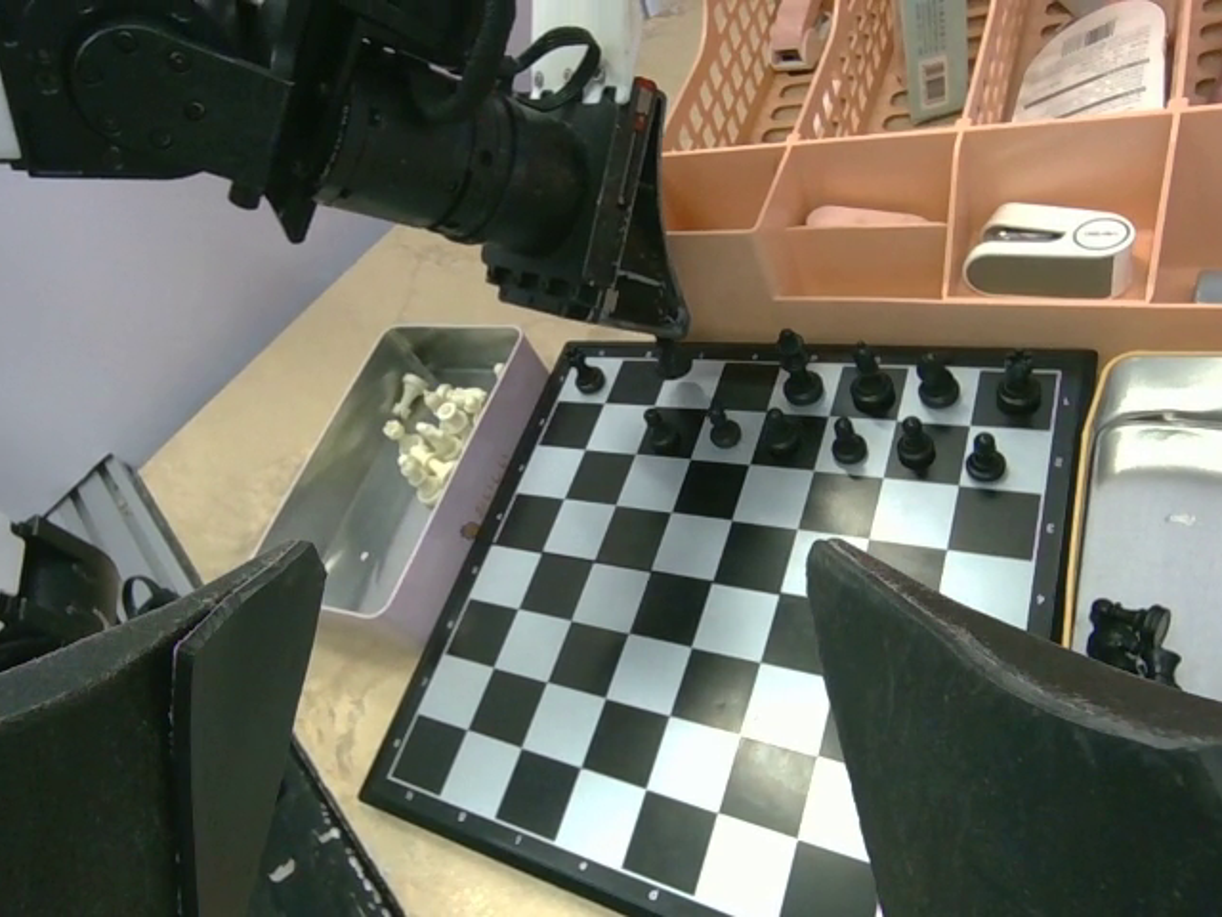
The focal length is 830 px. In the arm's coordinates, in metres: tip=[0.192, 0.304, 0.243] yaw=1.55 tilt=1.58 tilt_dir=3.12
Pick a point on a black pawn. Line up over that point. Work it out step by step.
Black pawn: at (986, 463)
Going straight down, the gripper lands at: (815, 850)
Error right in the picture ≈ 0.100 m
Error up in the picture ≈ 0.140 m
Picture right, in the arm's axes = (cos(yaw), sin(yaw)) = (cos(1.55), sin(1.55)) = (0.021, 1.000)
Picture up, in the arm's axes = (-sin(yaw), cos(yaw)) = (-1.000, 0.021)
Move = error right × picture right + error up × picture up = 0.100 × (0.021, 1.000) + 0.140 × (-1.000, 0.021) = (-0.138, 0.103) m
New position = tip + move = (0.192, 0.304) + (-0.138, 0.103) = (0.054, 0.407) m
Distance to move = √((-0.138)² + 0.103²) = 0.172 m
Lined up to begin with (within 0.02 m)? 0.172 ≥ 0.02, so no
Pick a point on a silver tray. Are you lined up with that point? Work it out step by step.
Silver tray: at (1221, 535)
Going straight down, the gripper lands at: (815, 850)
Error right in the picture ≈ 0.171 m
Error up in the picture ≈ 0.097 m
Picture right, in the arm's axes = (cos(yaw), sin(yaw)) = (cos(1.55), sin(1.55)) = (0.021, 1.000)
Picture up, in the arm's axes = (-sin(yaw), cos(yaw)) = (-1.000, 0.021)
Move = error right × picture right + error up × picture up = 0.171 × (0.021, 1.000) + 0.097 × (-1.000, 0.021) = (-0.093, 0.173) m
New position = tip + move = (0.192, 0.304) + (-0.093, 0.173) = (0.099, 0.477) m
Distance to move = √((-0.093)² + 0.173²) = 0.196 m
Lined up (within 0.02 m)? 0.196 ≥ 0.02, so no
